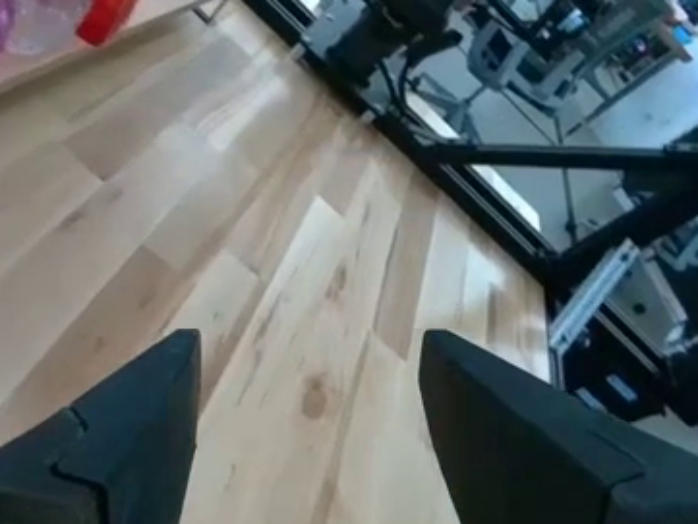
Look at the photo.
Estimate depth: the surface at (167, 157). Answer in a sentence. The distance between the lens and the surface at (167, 157) is 17.6 in.
Is the surface at (681, 130) nearer to the camera than the surface at (379, 354), or the other way round? Answer in a sentence. Between the surface at (379, 354) and the surface at (681, 130), the one more in the foreground is the surface at (379, 354).
Report the depth value at the surface at (260, 20). Answer in a sentence. Along the camera's viewing axis, the surface at (260, 20) is 27.0 in out.
